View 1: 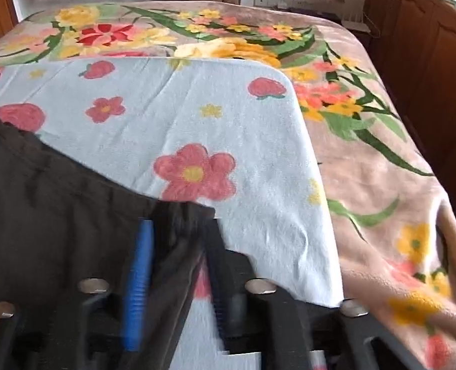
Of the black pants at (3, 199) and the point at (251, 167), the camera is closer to the black pants at (3, 199).
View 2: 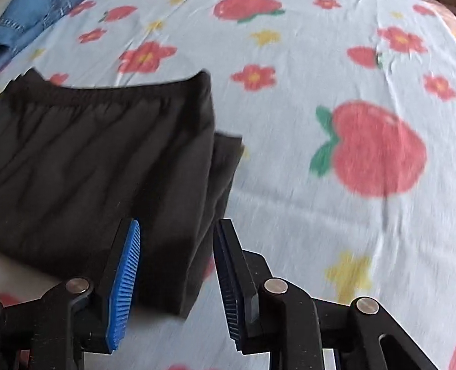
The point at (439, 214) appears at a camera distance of 0.181 m.
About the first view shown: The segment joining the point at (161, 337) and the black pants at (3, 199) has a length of 0.124 m.
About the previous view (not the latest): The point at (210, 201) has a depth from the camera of 0.194 m.
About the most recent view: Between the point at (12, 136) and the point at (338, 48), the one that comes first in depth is the point at (12, 136).
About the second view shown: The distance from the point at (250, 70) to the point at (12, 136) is 0.234 m.
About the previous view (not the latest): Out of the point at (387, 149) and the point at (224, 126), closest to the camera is the point at (224, 126).
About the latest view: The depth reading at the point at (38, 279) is 0.176 m.
